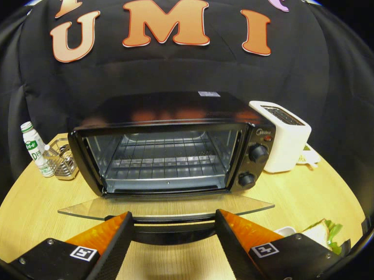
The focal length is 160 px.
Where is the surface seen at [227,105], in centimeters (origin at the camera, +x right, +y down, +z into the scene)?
(7.6, -7.5, 28.9)

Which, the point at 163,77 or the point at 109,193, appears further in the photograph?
the point at 163,77

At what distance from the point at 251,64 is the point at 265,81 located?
115mm

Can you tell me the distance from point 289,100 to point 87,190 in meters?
0.961

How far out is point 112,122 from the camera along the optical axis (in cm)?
21.1

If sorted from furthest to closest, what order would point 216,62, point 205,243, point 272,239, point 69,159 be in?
point 216,62, point 69,159, point 205,243, point 272,239

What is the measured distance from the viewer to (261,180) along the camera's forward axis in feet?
1.206

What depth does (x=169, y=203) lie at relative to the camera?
0.974ft

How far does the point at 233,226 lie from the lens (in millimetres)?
105

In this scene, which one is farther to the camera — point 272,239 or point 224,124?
point 224,124

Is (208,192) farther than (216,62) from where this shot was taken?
No

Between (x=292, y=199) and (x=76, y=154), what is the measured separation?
46.6 centimetres

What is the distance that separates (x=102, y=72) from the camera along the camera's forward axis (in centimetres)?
54.8

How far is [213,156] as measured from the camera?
0.369 metres

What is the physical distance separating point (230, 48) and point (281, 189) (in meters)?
0.619

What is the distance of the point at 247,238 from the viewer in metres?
0.084

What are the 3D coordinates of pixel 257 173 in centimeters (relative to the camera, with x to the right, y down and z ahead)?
(13.7, 7.3, 28.3)

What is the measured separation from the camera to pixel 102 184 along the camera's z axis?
0.256 meters

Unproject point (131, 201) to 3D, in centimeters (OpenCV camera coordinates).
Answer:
(-11.1, 14.4, 29.0)

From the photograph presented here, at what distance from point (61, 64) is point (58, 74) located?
6.2cm

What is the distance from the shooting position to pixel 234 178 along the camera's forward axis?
0.282 m

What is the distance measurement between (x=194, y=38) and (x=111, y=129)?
56.2cm

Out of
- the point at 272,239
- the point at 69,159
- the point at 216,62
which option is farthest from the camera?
the point at 216,62
